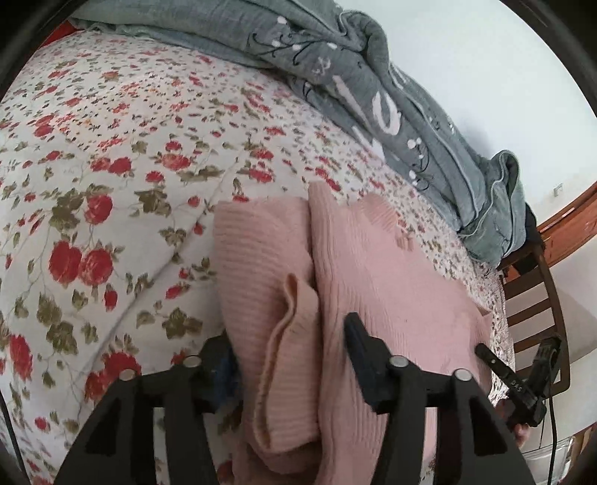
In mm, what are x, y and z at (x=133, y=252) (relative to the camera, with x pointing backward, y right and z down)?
(-100, -86, -4)

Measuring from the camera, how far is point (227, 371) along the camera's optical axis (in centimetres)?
8.1

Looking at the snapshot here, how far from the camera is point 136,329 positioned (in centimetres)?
8.7

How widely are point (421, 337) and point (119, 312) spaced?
0.804ft

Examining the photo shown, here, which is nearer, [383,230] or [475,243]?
[383,230]

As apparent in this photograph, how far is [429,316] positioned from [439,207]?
1.415ft

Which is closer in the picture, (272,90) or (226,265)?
(226,265)

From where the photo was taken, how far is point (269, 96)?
29.6cm

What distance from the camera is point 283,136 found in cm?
25.2

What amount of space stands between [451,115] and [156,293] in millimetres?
965

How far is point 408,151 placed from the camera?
0.41 metres

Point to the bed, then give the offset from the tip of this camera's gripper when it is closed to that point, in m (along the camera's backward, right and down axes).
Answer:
(112,157), offset (0.019, -0.129, -0.107)

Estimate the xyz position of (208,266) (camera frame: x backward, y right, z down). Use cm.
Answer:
(-12.5, -5.0, 0.4)

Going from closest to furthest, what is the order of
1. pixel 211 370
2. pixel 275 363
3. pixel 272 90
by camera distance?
pixel 211 370
pixel 275 363
pixel 272 90

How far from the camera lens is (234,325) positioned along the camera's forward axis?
101 millimetres

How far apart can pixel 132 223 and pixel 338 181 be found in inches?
9.13

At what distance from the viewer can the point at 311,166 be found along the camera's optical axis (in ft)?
0.82

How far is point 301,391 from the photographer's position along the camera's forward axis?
0.10 metres
